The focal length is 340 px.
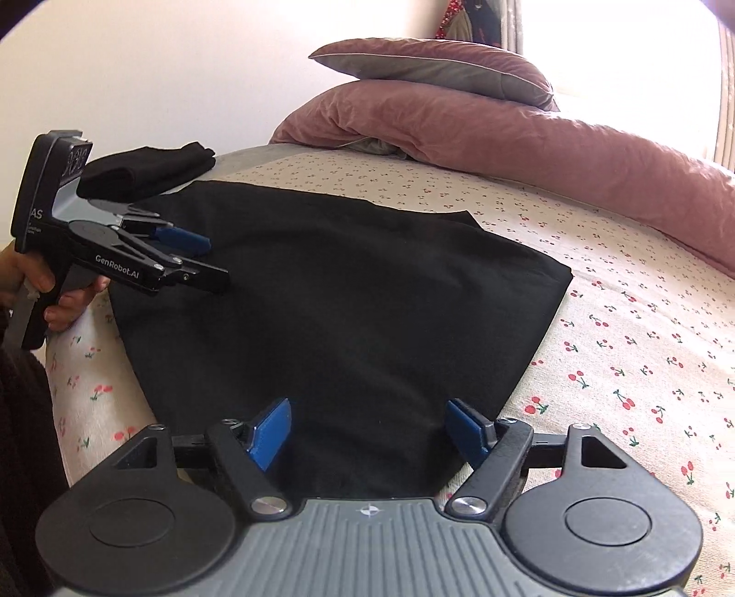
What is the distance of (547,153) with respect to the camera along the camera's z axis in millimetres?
502

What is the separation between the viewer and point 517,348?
194mm

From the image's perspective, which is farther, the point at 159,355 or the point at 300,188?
the point at 300,188

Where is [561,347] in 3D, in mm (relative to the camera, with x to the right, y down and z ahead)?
(130, 17, 209)

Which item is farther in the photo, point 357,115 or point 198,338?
point 357,115

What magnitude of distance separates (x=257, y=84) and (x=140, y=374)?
1.619 meters

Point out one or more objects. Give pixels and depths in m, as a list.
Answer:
- cherry-print bedsheet [643,348]: 0.207 m
- black pants [349,294]: 0.238 m

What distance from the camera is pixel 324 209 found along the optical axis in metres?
0.341

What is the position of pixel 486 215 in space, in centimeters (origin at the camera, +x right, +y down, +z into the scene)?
(15.6, -14.7, 43.2)

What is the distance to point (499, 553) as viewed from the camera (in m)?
0.044

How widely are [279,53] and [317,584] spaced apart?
1.844 meters

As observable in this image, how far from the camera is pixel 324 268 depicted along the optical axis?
262 millimetres

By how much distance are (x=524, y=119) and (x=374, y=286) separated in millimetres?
539

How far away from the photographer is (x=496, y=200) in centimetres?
48.1

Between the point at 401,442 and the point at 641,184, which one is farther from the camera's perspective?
the point at 641,184

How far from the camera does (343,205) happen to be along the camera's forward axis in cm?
34.4

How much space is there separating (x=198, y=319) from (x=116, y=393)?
0.078 m

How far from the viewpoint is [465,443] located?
0.107 m
